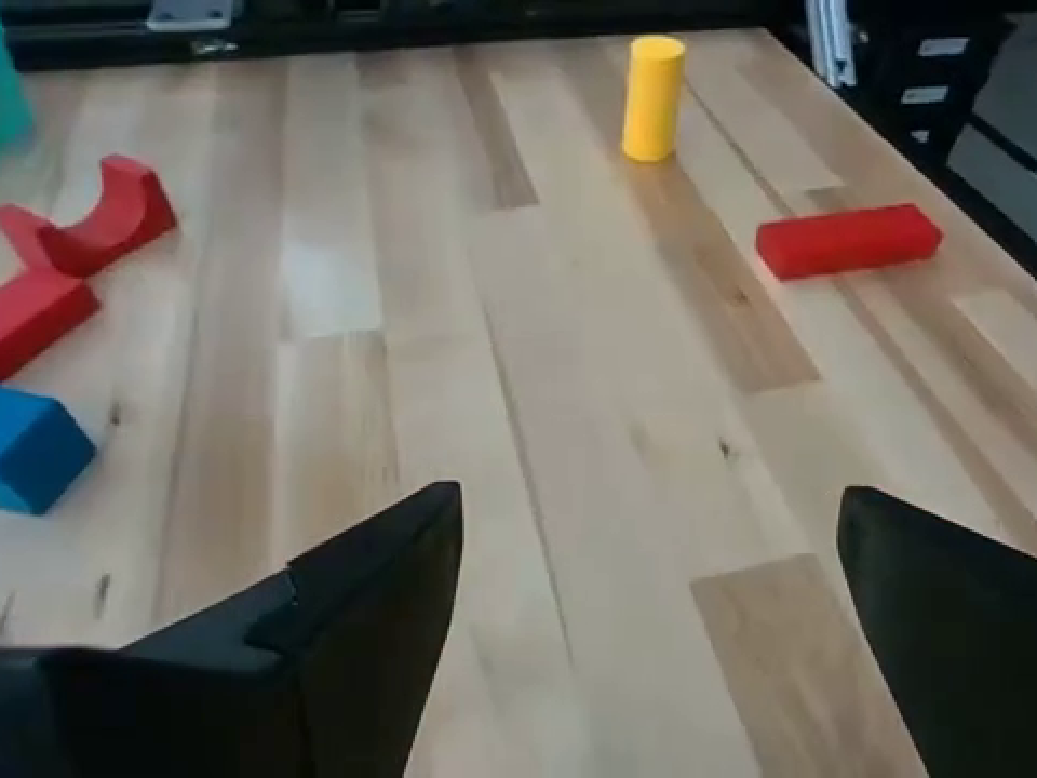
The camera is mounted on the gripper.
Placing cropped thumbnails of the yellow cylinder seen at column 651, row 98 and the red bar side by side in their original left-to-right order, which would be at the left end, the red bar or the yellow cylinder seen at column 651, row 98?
the yellow cylinder
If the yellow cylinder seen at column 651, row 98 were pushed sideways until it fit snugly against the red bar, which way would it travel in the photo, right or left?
right
